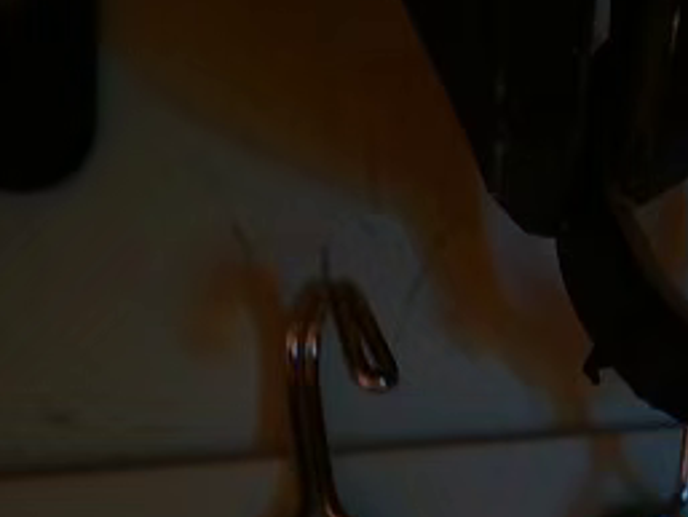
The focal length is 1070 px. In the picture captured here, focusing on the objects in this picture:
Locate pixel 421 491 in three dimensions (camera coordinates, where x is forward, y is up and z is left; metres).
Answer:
(0.122, -0.027, -0.009)

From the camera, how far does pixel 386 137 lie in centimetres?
13.2

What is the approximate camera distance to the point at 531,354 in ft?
0.440

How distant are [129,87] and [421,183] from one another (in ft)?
0.118

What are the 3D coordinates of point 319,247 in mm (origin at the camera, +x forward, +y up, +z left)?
(125, 1, 2)

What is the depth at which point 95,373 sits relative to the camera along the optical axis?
111mm

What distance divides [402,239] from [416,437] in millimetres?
24

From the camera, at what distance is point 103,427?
0.111 metres

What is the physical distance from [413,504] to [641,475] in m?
0.035

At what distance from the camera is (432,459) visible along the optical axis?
124 mm

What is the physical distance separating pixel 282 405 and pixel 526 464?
0.107 feet

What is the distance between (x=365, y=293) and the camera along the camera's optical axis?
0.126 metres

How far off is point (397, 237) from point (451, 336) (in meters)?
0.014

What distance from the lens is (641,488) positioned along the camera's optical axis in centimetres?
13.6

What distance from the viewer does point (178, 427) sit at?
114mm

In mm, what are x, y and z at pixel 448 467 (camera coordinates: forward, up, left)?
(124, -25, -13)

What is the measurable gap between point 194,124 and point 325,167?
0.016 meters

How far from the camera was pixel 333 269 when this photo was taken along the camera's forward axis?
0.410 ft
